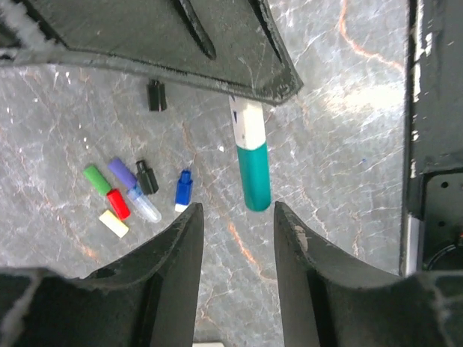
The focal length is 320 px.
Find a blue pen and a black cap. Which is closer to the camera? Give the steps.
Blue pen: pixel (247, 111), depth ≈ 12.3 cm
Black cap: pixel (145, 175), depth ≈ 30.5 cm
Depths: 12.3 < 30.5
Answer: blue pen
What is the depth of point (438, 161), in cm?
28.1
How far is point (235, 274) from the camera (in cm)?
35.2
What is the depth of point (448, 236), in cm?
29.9
